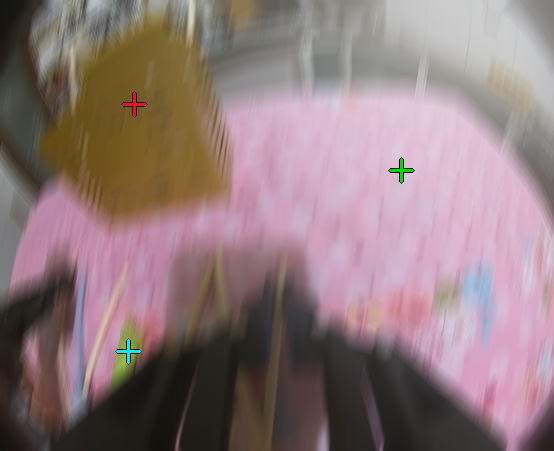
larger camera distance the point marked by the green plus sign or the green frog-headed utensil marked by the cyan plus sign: The point marked by the green plus sign
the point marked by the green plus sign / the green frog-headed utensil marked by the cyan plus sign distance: 10.4 inches
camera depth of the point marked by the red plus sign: 3.6 inches
